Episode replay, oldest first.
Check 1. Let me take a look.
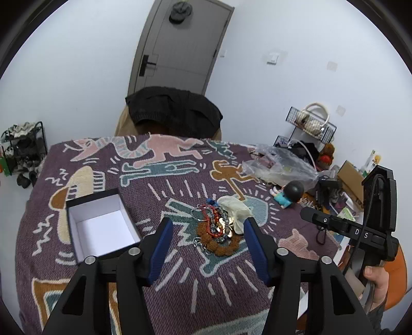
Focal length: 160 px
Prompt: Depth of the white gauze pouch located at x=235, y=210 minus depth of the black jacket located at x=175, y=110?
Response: -38.2 centimetres.

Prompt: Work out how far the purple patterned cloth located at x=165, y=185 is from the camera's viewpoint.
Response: 37.1 centimetres.

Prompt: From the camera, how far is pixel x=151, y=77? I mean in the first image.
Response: 130.2 centimetres.

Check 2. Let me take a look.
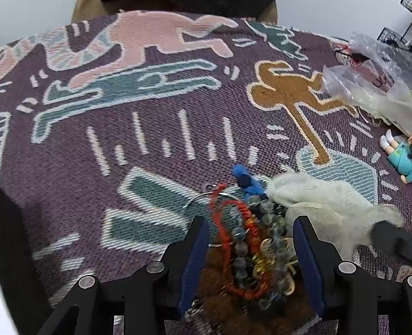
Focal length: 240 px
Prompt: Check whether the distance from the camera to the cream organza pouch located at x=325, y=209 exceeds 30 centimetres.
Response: No.

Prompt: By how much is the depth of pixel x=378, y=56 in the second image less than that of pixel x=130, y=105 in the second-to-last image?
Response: 28.2 centimetres.

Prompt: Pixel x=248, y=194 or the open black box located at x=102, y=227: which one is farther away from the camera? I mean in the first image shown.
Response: Pixel x=248, y=194.

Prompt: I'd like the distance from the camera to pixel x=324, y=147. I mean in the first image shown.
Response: 65.2 centimetres.

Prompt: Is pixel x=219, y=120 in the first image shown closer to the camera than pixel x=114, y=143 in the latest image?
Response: No.

